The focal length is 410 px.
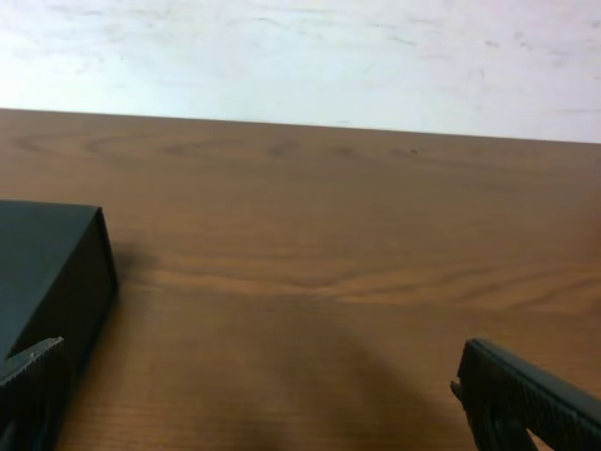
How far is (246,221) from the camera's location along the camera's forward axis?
1.337ft

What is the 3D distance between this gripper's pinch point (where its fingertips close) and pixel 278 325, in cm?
21.7

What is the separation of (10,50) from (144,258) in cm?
40.3

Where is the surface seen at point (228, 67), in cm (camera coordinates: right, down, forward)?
(-9.9, -21.7, 54.7)

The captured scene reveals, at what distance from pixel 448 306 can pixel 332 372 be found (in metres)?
0.122

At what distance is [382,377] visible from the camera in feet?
0.926

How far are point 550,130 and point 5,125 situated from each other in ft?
2.586

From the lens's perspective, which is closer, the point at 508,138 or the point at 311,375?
the point at 311,375

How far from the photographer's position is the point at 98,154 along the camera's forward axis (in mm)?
483

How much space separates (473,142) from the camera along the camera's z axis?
624 millimetres

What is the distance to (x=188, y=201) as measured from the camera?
1.396ft

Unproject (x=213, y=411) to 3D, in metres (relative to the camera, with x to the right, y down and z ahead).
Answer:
(-0.054, 0.115, 0.247)

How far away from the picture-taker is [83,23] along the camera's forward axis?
49.8cm

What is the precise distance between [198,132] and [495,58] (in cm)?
41.6

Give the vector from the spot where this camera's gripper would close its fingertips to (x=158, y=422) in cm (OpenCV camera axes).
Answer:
(-7.6, 8.5, 14.2)

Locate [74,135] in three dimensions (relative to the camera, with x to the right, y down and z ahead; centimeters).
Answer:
(-30.2, -12.0, 51.4)

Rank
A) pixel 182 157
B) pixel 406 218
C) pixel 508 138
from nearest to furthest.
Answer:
1. pixel 406 218
2. pixel 182 157
3. pixel 508 138

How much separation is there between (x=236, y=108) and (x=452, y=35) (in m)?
0.304

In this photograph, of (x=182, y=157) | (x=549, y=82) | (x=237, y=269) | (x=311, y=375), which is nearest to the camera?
(x=311, y=375)

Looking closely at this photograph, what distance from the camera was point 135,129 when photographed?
54.7cm

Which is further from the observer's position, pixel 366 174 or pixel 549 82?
pixel 549 82

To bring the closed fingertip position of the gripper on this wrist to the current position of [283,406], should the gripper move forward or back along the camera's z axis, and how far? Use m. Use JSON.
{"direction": "forward", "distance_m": 0.161}

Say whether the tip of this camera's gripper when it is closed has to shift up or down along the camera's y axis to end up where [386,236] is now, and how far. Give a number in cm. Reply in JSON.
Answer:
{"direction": "up", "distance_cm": 2.4}

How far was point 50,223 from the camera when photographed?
24.7 centimetres

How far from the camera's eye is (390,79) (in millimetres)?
576

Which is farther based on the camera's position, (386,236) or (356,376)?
(386,236)

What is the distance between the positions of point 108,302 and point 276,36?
0.400 metres
